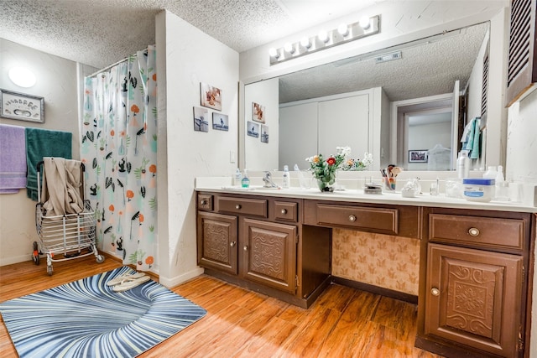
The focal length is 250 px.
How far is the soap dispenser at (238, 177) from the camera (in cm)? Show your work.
Endpoints: (239, 168), (235, 186)
Actual size ≈ 18.4 cm
Size in pixels = √((239 − 235)² + (186 − 168)²) = 18 px
Depth = focal length × actual size ÷ size in pixels = 250 × 18.4 ÷ 18 = 255.6 cm
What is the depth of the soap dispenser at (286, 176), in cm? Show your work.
Endpoints: (286, 164), (286, 188)
Actual size ≈ 21.3 cm
Size in pixels = 188 − 164 = 24 px
Depth = focal length × actual size ÷ size in pixels = 250 × 21.3 ÷ 24 = 221.9 cm
